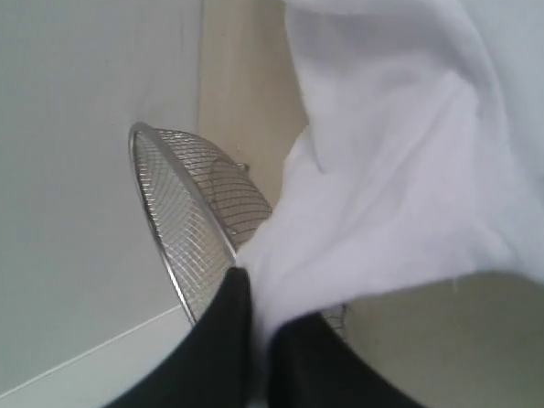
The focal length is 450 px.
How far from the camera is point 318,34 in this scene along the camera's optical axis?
0.644 feet

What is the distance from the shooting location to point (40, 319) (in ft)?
1.749

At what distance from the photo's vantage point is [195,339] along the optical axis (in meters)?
0.082

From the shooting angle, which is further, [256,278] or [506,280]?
[506,280]

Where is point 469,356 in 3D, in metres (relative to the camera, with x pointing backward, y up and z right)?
(-0.214, -0.069, 0.090)

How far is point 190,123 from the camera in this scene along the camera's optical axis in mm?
407

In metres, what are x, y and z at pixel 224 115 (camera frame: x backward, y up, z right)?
(-0.355, 0.070, -0.038)

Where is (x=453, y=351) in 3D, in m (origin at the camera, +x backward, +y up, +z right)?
(-0.222, -0.070, 0.086)

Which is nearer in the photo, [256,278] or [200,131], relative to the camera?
[256,278]

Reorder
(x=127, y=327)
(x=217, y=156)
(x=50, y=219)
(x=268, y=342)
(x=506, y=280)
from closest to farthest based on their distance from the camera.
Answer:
1. (x=268, y=342)
2. (x=506, y=280)
3. (x=217, y=156)
4. (x=50, y=219)
5. (x=127, y=327)

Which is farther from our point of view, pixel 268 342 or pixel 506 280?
pixel 506 280

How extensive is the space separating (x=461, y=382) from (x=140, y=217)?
350 millimetres

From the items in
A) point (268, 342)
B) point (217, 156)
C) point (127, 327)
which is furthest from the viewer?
point (127, 327)

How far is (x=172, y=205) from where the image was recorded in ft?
1.462

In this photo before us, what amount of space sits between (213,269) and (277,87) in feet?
0.750

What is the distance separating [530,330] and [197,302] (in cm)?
31.0

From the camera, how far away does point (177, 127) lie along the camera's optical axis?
40.2 cm

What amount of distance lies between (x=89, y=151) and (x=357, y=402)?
1.147ft

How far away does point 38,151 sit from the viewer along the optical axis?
33.9 cm

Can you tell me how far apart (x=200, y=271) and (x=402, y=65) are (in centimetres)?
32.1

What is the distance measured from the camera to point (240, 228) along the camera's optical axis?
0.876 feet

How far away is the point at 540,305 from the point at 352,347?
6.23 inches

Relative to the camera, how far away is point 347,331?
309mm
